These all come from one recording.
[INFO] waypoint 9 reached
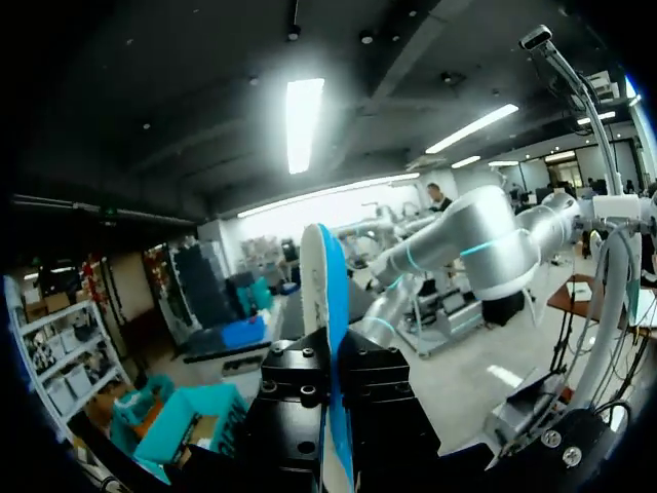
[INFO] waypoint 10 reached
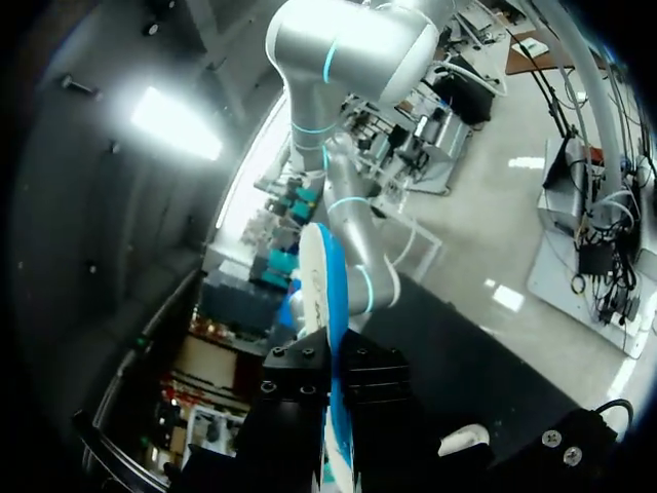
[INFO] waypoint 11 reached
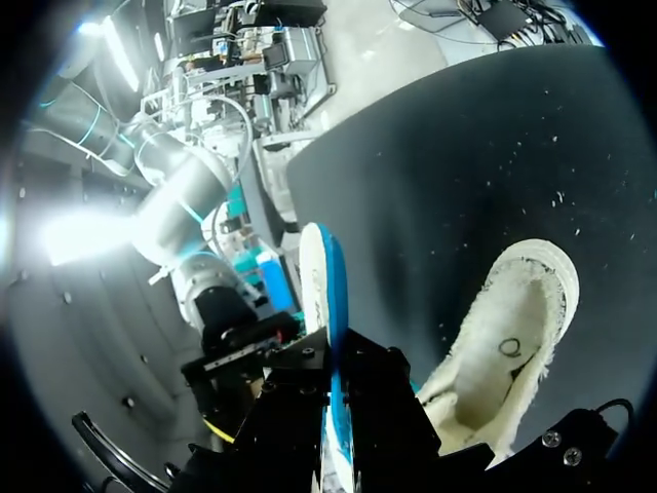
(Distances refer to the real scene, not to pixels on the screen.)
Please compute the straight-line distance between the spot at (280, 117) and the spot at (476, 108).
The distance of the spot at (280, 117) from the spot at (476, 108) is about 9.9 ft.
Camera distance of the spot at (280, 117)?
Measured from the camera, the spot at (280, 117) is 8.1 ft away.
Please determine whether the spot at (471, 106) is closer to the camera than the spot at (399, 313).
yes
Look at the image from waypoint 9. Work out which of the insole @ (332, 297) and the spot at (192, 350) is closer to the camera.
The insole @ (332, 297) and the spot at (192, 350) differ in depth, and the closer of them is the insole @ (332, 297).
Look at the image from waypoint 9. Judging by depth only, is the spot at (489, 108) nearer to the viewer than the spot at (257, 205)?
yes
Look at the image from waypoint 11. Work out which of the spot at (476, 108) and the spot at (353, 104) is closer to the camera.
When the spot at (476, 108) and the spot at (353, 104) are compared by distance to the camera, the closer is the spot at (476, 108).
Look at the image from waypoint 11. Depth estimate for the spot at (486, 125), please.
The picture puts the spot at (486, 125) at a depth of 0.3 ft.
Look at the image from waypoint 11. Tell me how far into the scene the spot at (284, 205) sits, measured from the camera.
The z-distance from the camera to the spot at (284, 205) is 3.9 ft.
